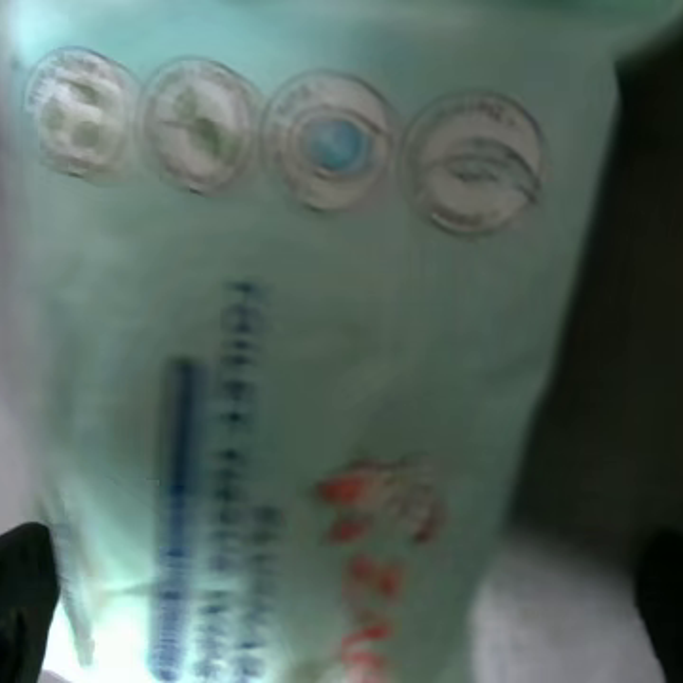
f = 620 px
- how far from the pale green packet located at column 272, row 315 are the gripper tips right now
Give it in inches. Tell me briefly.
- The pale green packet located at column 272, row 315 lies roughly 1.6 inches from the fingertips.
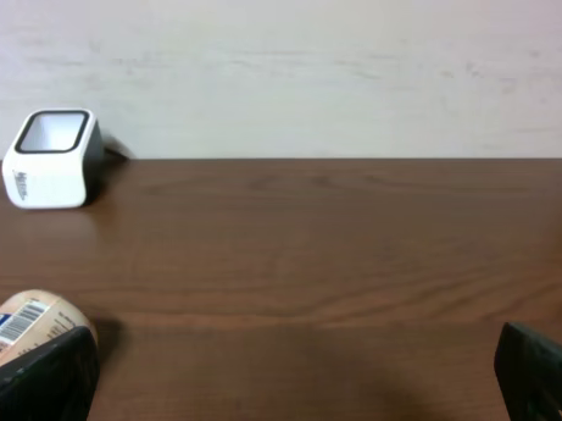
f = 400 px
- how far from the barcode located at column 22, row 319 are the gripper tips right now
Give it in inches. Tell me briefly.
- The barcode located at column 22, row 319 lies roughly 8.2 inches from the fingertips.
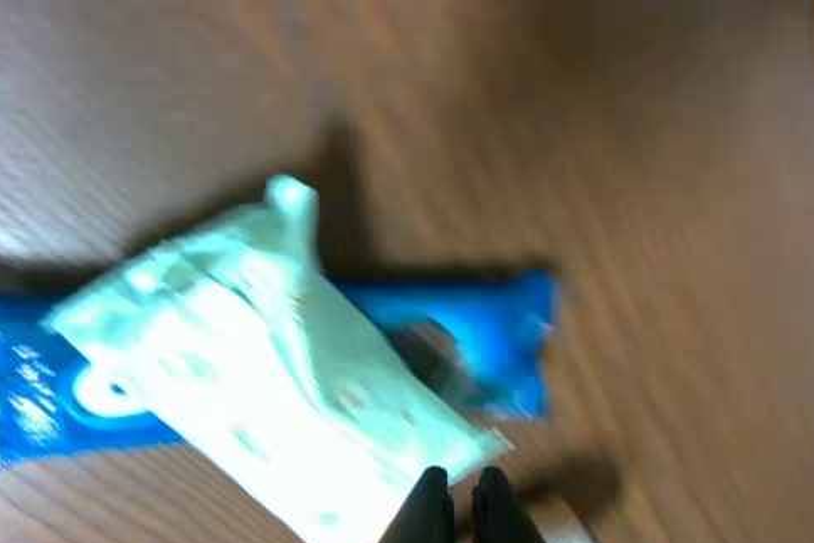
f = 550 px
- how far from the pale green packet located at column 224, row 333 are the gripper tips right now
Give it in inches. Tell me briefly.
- The pale green packet located at column 224, row 333 lies roughly 3.6 inches from the fingertips.
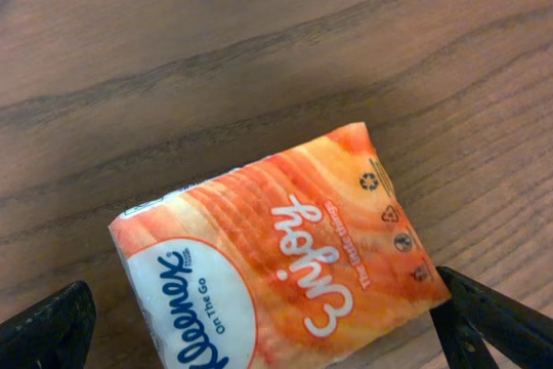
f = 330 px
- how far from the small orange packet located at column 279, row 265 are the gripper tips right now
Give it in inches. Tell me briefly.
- The small orange packet located at column 279, row 265 lies roughly 0.8 inches from the fingertips.
